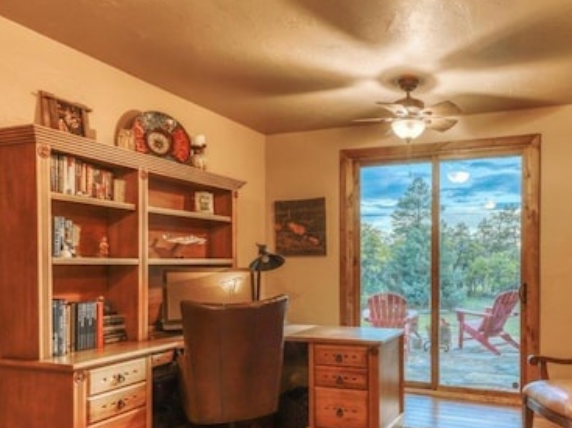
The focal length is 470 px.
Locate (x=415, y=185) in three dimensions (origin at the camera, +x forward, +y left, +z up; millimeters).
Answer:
(4426, -1247, 266)

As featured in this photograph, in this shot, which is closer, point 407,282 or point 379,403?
point 379,403

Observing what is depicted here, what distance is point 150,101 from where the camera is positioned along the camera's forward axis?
3.77m

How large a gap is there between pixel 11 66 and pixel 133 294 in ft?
4.74

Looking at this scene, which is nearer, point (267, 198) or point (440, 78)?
point (440, 78)

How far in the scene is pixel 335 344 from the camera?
306 cm

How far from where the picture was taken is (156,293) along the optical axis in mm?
3703

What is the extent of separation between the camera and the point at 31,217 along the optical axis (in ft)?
8.78

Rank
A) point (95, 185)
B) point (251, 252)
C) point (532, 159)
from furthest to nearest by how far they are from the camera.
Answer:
point (251, 252), point (532, 159), point (95, 185)

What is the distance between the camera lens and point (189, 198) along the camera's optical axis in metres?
4.06

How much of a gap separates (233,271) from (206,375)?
4.24 ft

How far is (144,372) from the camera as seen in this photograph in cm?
287

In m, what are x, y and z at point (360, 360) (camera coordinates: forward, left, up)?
(2.99, -0.49, -0.96)

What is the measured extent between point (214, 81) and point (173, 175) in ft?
2.45

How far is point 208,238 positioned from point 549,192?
2.94 meters

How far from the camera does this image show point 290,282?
482cm

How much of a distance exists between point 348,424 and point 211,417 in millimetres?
920

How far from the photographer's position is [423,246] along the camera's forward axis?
4329mm

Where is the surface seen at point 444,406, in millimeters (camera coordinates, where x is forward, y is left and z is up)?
(3753, -1347, -1643)

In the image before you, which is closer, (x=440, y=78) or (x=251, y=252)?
(x=440, y=78)

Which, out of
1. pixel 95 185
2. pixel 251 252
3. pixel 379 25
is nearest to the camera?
pixel 379 25

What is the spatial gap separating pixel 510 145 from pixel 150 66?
9.53ft

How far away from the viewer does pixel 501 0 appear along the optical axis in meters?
2.28
